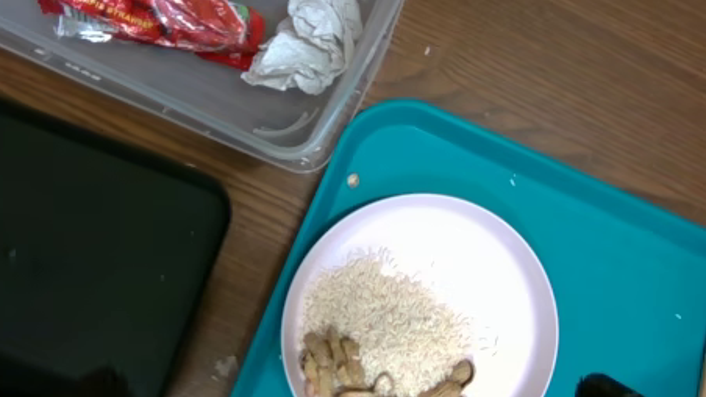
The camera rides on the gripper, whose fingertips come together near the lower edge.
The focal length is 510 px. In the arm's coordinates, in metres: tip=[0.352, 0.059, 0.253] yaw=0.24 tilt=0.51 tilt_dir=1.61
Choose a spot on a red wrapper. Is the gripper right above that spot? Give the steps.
Red wrapper: at (142, 2)
Where the gripper would land: (312, 281)
Gap right in the picture ~ -0.108 m
Gap up in the picture ~ 0.173 m
Picture right, in the arm's axes = (cos(yaw), sin(yaw)) = (cos(0.24), sin(0.24)) = (0.971, 0.238)
Picture up, in the arm's axes = (-sin(yaw), cos(yaw)) = (-0.238, 0.971)
Move = gap right * picture right + gap up * picture up = -0.108 * (0.971, 0.238) + 0.173 * (-0.238, 0.971) = (-0.146, 0.142) m
New position = tip + move = (0.352, 0.059) + (-0.146, 0.142) = (0.206, 0.201) m
Distance to move = sqrt((-0.146)**2 + 0.142**2) = 0.204 m
Lined up (within 0.02 m)? 0.204 >= 0.02, so no
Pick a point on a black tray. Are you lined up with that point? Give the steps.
Black tray: at (10, 258)
Where the gripper would land: (312, 281)
Gap right in the picture ~ -0.197 m
Gap up in the picture ~ 0.013 m
Picture right, in the arm's axes = (cos(yaw), sin(yaw)) = (cos(0.24), sin(0.24)) = (0.971, 0.238)
Picture up, in the arm's axes = (-sin(yaw), cos(yaw)) = (-0.238, 0.971)
Move = gap right * picture right + gap up * picture up = -0.197 * (0.971, 0.238) + 0.013 * (-0.238, 0.971) = (-0.194, -0.034) m
New position = tip + move = (0.352, 0.059) + (-0.194, -0.034) = (0.158, 0.025) m
Distance to move = sqrt((-0.194)**2 + (-0.034)**2) = 0.197 m
Lined up (within 0.02 m)? 0.197 >= 0.02, so no
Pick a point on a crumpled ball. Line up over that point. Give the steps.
Crumpled ball: at (306, 39)
Where the gripper would land: (312, 281)
Gap right in the picture ~ -0.007 m
Gap up in the picture ~ 0.148 m
Picture right, in the arm's axes = (cos(yaw), sin(yaw)) = (cos(0.24), sin(0.24)) = (0.971, 0.238)
Picture up, in the arm's axes = (-sin(yaw), cos(yaw)) = (-0.238, 0.971)
Move = gap right * picture right + gap up * picture up = -0.007 * (0.971, 0.238) + 0.148 * (-0.238, 0.971) = (-0.042, 0.142) m
New position = tip + move = (0.352, 0.059) + (-0.042, 0.142) = (0.310, 0.201) m
Distance to move = sqrt((-0.042)**2 + 0.142**2) = 0.148 m
Lined up to begin with (within 0.02 m)? 0.148 >= 0.02, so no
